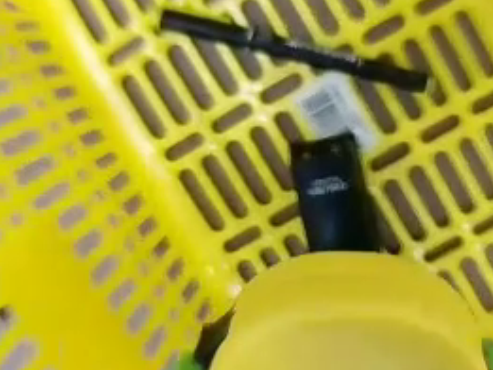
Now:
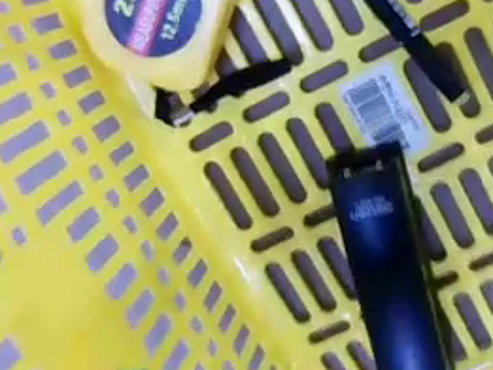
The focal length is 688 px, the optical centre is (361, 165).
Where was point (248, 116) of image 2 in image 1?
[216, 127]
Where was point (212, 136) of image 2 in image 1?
[185, 147]
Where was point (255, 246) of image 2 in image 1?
[228, 246]
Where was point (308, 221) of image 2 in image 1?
[274, 221]
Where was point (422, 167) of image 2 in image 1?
[374, 166]
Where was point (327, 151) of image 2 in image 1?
[287, 152]
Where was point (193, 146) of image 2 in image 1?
[169, 155]
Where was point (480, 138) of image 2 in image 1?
[424, 138]
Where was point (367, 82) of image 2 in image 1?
[319, 92]
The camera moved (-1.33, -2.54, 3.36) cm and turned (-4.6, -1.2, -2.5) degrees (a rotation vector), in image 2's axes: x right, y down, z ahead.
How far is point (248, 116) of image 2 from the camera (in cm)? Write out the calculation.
In image 1: (216, 127)
Lens distortion: small
With the camera's turn undone = (216, 127) rotated by (4.6, 1.2, 2.5) degrees = (233, 65)
Disparity in y = 65 - 116 = -51 px
Pixels from centre = 65 - 165 = -100 px
Depth = (focal length * move down - pixels from centre * move ahead) / disparity = (688 * (-2.54) - (-100) * 3.36) / (-51) = (-1747.52 - (-336)) / (-51) = -1411.52 / (-51) = 27.7 cm
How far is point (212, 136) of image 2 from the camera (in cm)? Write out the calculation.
In image 1: (185, 147)
Lens distortion: small
With the camera's turn undone = (185, 147) rotated by (4.6, 1.2, 2.5) degrees = (201, 84)
Disparity in y = 84 - 136 = -52 px
Pixels from centre = 84 - 165 = -81 px
Depth = (focal length * move down - pixels from centre * move ahead) / disparity = (688 * (-2.54) - (-81) * 3.36) / (-52) = (-1747.52 - (-272.16)) / (-52) = -1475.36 / (-52) = 28.4 cm
